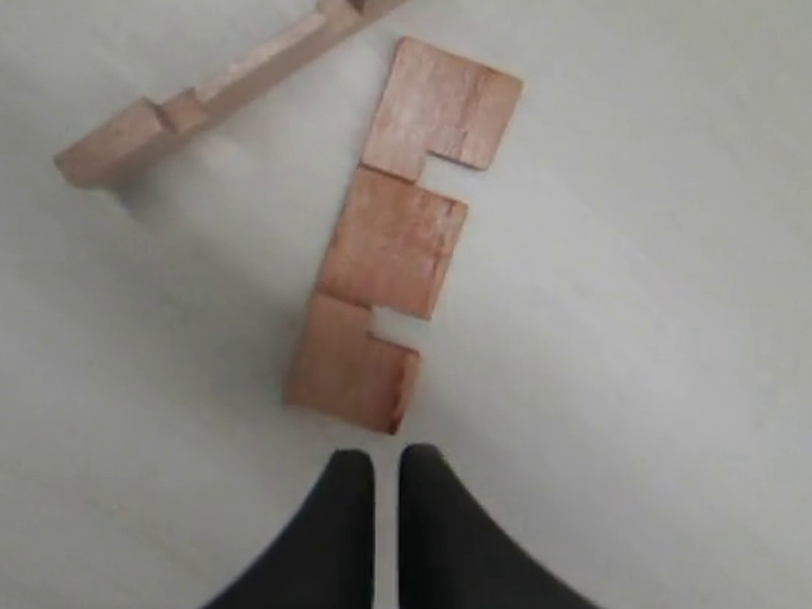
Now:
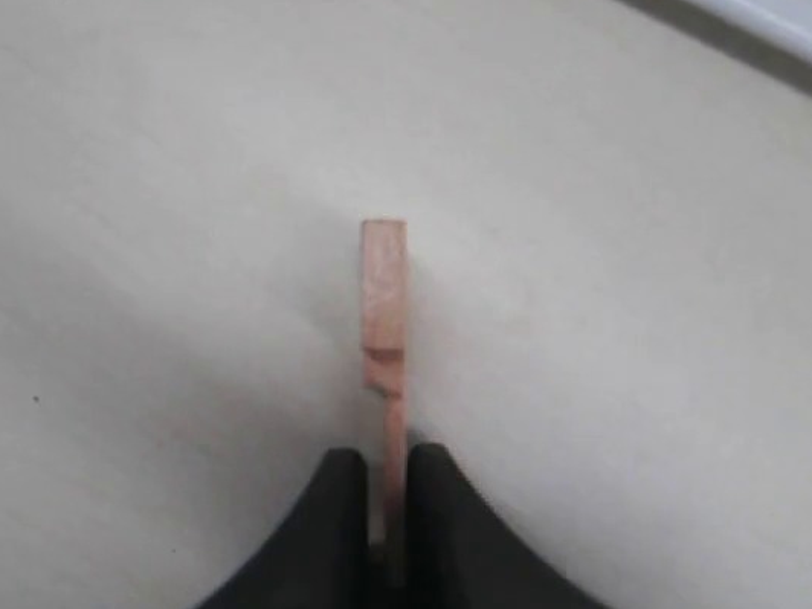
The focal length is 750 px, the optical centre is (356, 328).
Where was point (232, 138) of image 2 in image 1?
out of view
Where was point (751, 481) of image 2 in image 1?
[582, 146]
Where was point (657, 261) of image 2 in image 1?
out of view
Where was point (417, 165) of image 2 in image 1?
out of view
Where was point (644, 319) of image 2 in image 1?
out of view
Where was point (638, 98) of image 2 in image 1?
out of view
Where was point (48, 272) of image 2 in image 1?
out of view
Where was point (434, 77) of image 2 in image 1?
out of view
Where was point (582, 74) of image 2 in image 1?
out of view
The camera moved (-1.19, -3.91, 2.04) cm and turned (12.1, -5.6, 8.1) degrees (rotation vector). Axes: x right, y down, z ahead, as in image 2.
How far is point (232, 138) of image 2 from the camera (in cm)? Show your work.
Same point in image 1: out of view, so can't triangulate
Depth by eye ≈ 13.6 cm
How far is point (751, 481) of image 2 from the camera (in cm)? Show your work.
Same point in image 1: (582, 146)
Lens distortion: small
Without the rotation = (582, 146) rotated by (-12.1, 5.6, -8.1) degrees = (638, 269)
Parallax in y = 269 - 481 = -212 px
Pixels from centre = 269 - 328 = -59 px
Depth = (focal length · move down - pixels from centre · move ahead) / parallax = (750 · (-3.91) - (-59) · 2.04) / (-212) = (-2932.5 - (-120.36)) / (-212) = -2812.14 / (-212) = 13.3 cm
